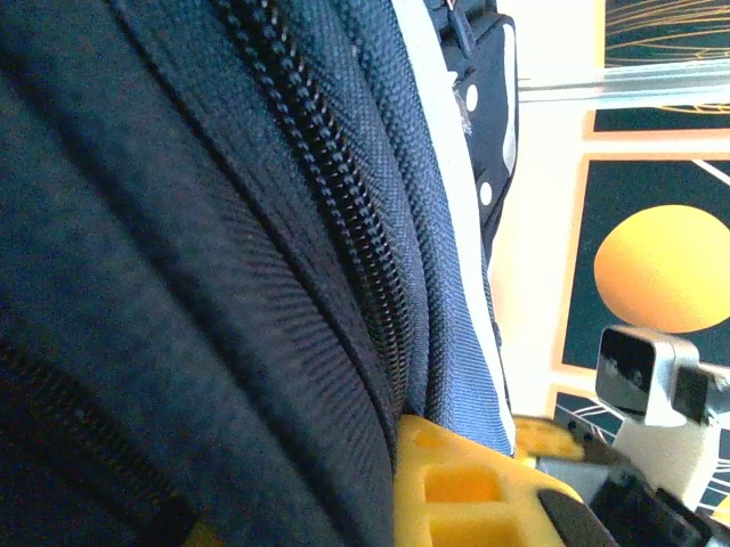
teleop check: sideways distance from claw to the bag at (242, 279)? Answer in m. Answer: From here, 0.014 meters left.
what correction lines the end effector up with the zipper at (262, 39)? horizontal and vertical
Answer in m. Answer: Correction is 0.013 meters left and 0.074 meters up.
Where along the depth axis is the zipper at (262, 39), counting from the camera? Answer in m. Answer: It's 0.053 meters away.
